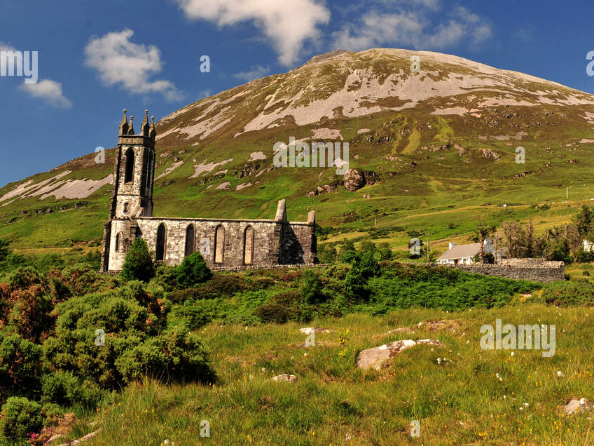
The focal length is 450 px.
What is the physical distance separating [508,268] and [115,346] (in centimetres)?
3728

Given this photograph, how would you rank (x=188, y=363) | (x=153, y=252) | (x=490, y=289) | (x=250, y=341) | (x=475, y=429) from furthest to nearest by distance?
(x=153, y=252) → (x=490, y=289) → (x=250, y=341) → (x=188, y=363) → (x=475, y=429)

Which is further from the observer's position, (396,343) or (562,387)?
(396,343)

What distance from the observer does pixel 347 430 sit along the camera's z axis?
751 cm

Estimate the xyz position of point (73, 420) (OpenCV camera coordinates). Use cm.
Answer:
(-405, 357, 867)

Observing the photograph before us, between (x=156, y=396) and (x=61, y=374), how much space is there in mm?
2689

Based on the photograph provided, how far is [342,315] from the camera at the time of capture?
82.5ft

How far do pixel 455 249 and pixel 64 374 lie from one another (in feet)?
213

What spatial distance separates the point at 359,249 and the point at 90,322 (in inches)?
2515

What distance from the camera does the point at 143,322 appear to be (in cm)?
1251

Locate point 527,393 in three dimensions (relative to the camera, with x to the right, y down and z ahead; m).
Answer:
(4.11, 3.01, 8.17)

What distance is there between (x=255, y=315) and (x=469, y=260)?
45.9 meters

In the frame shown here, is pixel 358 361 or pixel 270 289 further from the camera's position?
pixel 270 289

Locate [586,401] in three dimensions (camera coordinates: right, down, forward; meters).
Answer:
(4.68, 2.87, 7.39)

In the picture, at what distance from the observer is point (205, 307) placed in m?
30.4

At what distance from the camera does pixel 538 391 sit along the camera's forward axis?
26.7ft

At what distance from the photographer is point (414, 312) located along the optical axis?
21.3 meters

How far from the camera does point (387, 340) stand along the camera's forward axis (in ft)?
44.1

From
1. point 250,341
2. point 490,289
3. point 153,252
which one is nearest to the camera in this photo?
point 250,341

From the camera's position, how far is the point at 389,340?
13278 millimetres

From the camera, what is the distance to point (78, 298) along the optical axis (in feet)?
43.8

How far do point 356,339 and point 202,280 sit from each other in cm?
2606

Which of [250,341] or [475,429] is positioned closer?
[475,429]
